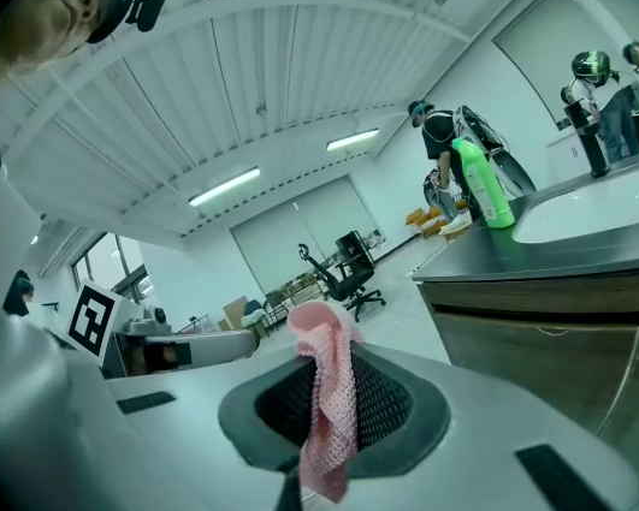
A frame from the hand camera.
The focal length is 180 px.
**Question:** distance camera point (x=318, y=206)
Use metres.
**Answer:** 4.48

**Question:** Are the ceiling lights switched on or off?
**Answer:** Switched on

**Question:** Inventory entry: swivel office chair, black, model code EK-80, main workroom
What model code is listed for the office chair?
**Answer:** EK-80

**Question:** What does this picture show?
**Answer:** A gripper's camera view of a pink textured cloth in a large white room, with a counter and basin, an office chair and a few people in the background.

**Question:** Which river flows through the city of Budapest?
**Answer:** The Danube

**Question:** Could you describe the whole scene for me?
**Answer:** A tilted, wide-angle view shows a bright white room with a ribbed ceiling and strip lights, with a pink cloth held up in front of the camera. To the right is a dark counter with a white basin and a bright green bottle, and people wearing headgear stand beyond it. An office chair sits further back, and a black-and-white square marker is on the left.

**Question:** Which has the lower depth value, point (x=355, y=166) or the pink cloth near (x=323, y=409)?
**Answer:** pink cloth near (x=323, y=409)

